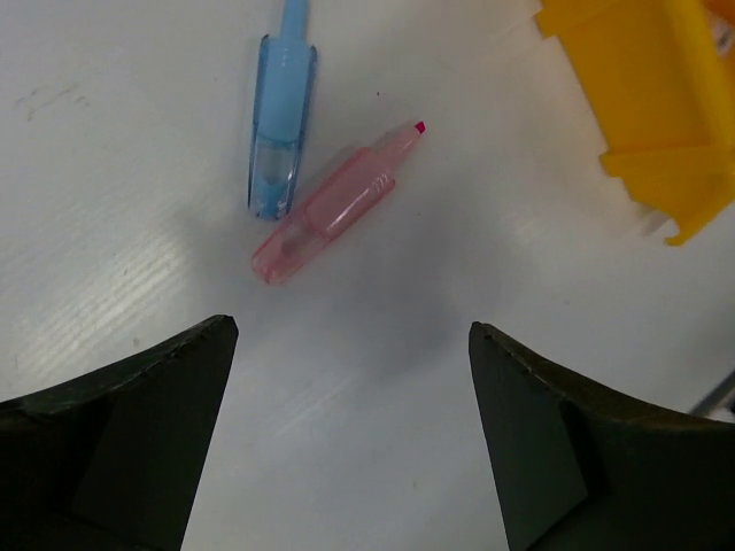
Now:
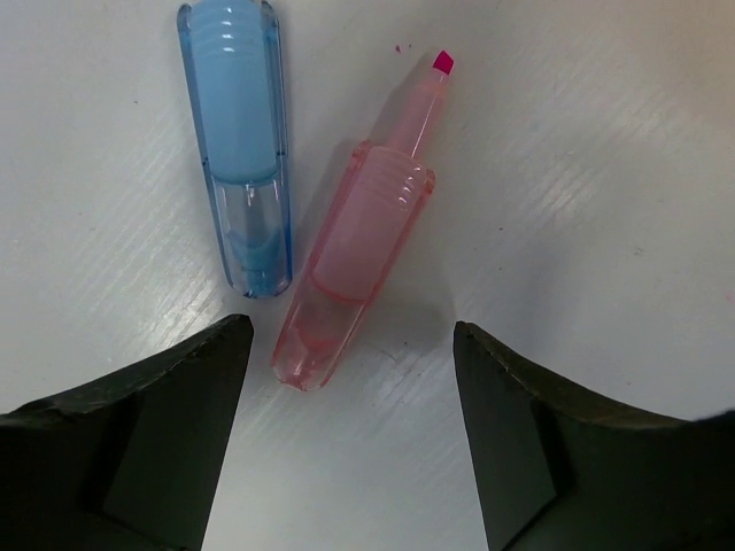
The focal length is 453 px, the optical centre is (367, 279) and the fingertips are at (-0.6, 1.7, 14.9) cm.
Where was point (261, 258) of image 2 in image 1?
[272, 192]
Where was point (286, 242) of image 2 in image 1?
[290, 190]
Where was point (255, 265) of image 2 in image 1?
[268, 195]
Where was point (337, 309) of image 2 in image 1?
[310, 237]
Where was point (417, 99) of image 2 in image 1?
[400, 139]
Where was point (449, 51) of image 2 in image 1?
[425, 122]
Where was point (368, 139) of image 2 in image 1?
[368, 147]
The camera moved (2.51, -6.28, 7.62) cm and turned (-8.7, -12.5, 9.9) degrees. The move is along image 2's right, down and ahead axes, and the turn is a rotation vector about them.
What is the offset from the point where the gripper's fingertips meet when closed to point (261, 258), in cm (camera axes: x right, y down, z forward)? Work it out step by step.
In image 1: (272, 192)
Lens distortion: small
Corrected for the turn = (272, 192) rotated by (8.7, 12.5, -9.9) degrees = (351, 131)
Disparity in y = 131 - 258 = -127 px
Pixels from centre = 131 - 279 = -148 px
Depth = (focal length · move down - pixels from centre · move ahead) / disparity = (453 · (-6.28) - (-148) · 7.62) / (-127) = (-2844.84 - (-1127.76)) / (-127) = -1717.08 / (-127) = 13.5 cm
Right of the camera = (x - centre x) · depth / focal length = (261 - 367) · 13.5 / 453 = -3.2 cm
Down from the camera = (y - centre y) · depth / focal length = (258 - 279) · 13.5 / 453 = -0.6 cm
Offset = (right, down, depth) - fingertips = (-3.2, -0.6, 13.5) - (-0.6, 1.7, 14.9) = (-2.6, -2.3, -1.4) cm
Would the fingertips close on that exact spot? no
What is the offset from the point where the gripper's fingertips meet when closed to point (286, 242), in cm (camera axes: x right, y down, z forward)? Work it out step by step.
In image 1: (290, 190)
Lens distortion: small
Corrected for the turn = (290, 190) rotated by (8.7, 12.5, -9.9) degrees = (368, 125)
Disparity in y = 125 - 242 = -117 px
Pixels from centre = 125 - 279 = -154 px
Depth = (focal length · move down - pixels from centre · move ahead) / disparity = (453 · (-6.28) - (-154) · 7.62) / (-117) = (-2844.84 - (-1173.48)) / (-117) = -1671.36 / (-117) = 14.3 cm
Right of the camera = (x - centre x) · depth / focal length = (286 - 367) · 14.3 / 453 = -2.6 cm
Down from the camera = (y - centre y) · depth / focal length = (242 - 279) · 14.3 / 453 = -1.2 cm
Offset = (right, down, depth) - fingertips = (-2.6, -1.2, 14.3) - (-0.6, 1.7, 14.9) = (-2.0, -2.9, -0.6) cm
Would the fingertips close on that exact spot? no
